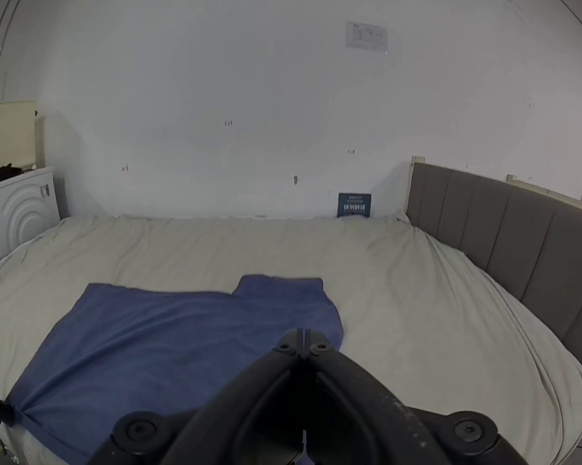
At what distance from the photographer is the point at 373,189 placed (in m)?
1.177

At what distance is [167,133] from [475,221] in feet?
4.582

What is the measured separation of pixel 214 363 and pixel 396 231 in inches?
33.21

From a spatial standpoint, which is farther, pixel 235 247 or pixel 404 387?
pixel 235 247

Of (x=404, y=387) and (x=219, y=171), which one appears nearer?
(x=404, y=387)

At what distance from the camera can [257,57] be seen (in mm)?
941

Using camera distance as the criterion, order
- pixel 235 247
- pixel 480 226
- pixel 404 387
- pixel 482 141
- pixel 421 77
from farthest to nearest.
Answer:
pixel 482 141 > pixel 421 77 > pixel 235 247 > pixel 480 226 > pixel 404 387

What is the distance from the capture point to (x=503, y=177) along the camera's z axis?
1.125m

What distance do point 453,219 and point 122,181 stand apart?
1635 millimetres

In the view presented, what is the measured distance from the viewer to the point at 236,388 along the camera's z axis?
64 mm

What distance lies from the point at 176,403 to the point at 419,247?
81.1 cm

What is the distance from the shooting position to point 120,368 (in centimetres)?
30.7

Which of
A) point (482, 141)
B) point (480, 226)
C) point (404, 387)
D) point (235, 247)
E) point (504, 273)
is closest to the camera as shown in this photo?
point (404, 387)

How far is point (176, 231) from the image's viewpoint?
0.921m

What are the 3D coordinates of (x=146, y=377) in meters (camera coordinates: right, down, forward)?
(-0.249, 0.243, 0.305)

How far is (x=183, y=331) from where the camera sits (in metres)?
0.418

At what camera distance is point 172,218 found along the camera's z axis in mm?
1199

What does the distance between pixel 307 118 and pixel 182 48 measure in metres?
0.773

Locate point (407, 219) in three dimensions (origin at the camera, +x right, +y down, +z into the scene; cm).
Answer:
(56.6, -6.1, 106.1)

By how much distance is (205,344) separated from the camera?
15.50 inches

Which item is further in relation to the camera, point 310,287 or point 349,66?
point 349,66

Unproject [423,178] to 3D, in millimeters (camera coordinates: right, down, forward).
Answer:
(596, -244, 940)

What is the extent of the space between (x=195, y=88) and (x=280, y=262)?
0.967 m
